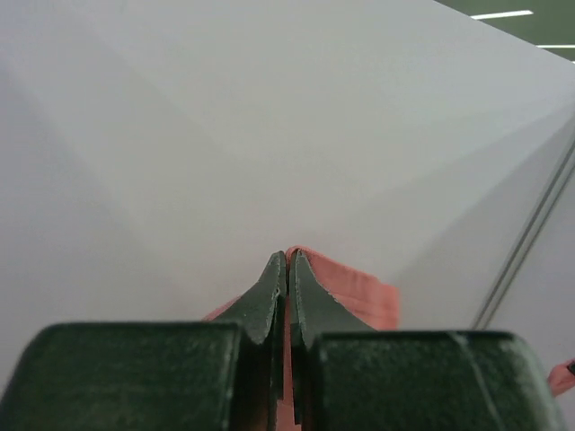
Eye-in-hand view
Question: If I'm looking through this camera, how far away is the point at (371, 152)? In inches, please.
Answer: Close to 24.6 inches.

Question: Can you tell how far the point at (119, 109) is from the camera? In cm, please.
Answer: The point at (119, 109) sits about 47.4 centimeters away.

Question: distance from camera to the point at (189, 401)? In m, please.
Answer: 0.030 meters or so.

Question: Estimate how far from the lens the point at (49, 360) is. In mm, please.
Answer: I'd estimate 32 millimeters.

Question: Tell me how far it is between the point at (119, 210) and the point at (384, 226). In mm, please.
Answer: My estimate is 482 millimeters.

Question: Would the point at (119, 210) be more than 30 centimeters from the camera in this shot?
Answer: Yes

